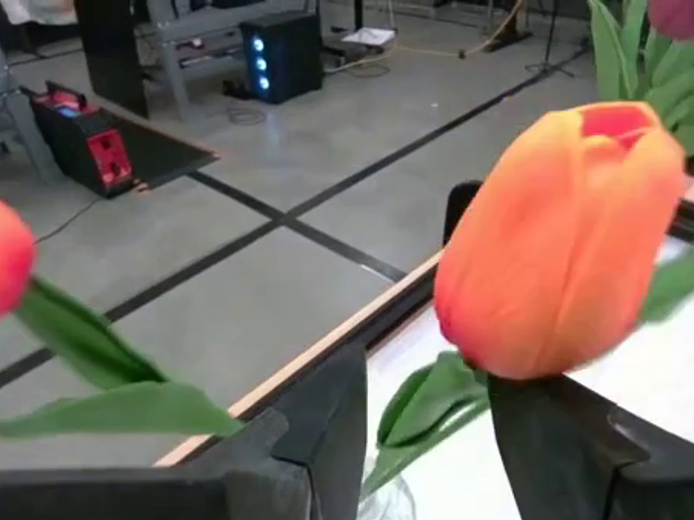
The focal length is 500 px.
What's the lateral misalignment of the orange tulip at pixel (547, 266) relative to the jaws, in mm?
16 to the right
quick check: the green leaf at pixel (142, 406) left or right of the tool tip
left
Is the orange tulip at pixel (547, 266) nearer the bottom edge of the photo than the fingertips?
no
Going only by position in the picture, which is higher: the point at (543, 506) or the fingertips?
the fingertips
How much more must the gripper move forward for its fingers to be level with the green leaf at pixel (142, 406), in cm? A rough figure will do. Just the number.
3
